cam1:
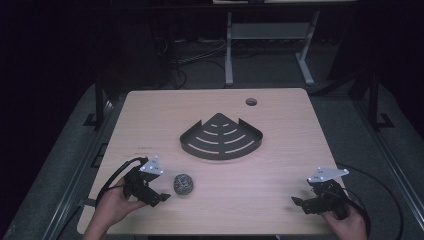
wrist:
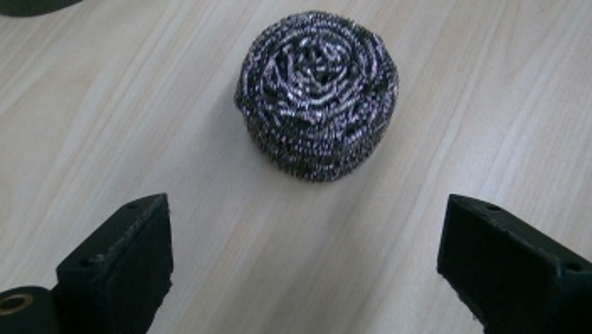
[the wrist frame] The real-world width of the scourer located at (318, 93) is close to 2.2 inches.
